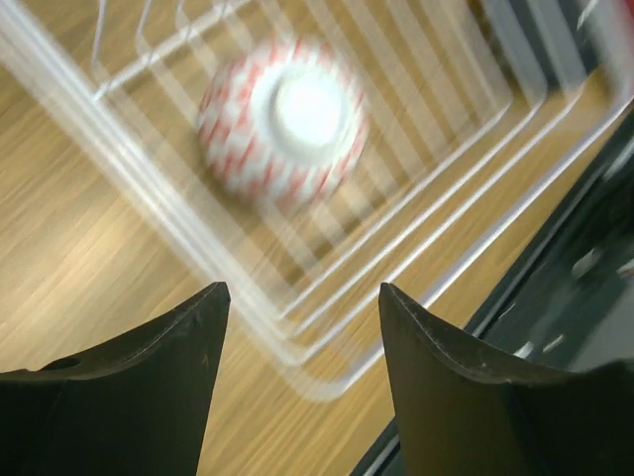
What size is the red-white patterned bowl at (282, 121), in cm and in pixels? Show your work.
True size ≈ 10.8 cm
Edges: (203, 148), (365, 99)
Apparent size = √((365 - 203)² + (148 - 99)²) = 169 px
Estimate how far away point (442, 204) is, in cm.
36.2
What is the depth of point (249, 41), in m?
0.287
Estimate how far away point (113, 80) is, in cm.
26.0
